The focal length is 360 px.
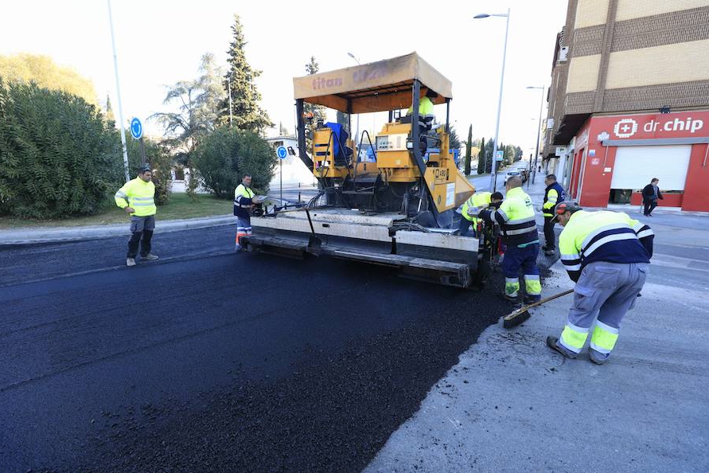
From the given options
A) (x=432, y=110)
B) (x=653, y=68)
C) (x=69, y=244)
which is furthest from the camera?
(x=653, y=68)

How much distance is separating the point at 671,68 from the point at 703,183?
446 cm

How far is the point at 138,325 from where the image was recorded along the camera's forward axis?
12.1ft

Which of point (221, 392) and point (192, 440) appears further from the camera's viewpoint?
point (221, 392)

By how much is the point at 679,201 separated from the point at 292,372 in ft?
57.9

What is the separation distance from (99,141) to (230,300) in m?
9.45

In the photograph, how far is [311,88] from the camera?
18.2ft

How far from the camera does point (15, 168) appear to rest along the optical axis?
9.50 meters

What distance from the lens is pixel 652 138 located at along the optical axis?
13981 millimetres

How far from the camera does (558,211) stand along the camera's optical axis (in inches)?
133

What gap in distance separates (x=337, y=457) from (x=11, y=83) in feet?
44.2

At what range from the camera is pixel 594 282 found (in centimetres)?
295

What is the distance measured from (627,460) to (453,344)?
1469 mm

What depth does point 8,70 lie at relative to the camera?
948 inches

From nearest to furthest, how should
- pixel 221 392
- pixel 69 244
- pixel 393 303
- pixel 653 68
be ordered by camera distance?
pixel 221 392 → pixel 393 303 → pixel 69 244 → pixel 653 68

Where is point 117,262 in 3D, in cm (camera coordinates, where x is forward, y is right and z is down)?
(614, -403, 44)

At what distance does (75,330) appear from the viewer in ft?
11.6

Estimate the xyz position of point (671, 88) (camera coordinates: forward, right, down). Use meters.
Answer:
(13.28, 11.71, -5.45)

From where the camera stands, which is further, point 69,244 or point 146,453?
point 69,244

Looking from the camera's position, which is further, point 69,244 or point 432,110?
point 69,244

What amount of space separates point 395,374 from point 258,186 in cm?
1595

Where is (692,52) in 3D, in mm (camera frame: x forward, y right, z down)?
(12849, 12074, -6576)

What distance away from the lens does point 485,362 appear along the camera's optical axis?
3.05 metres
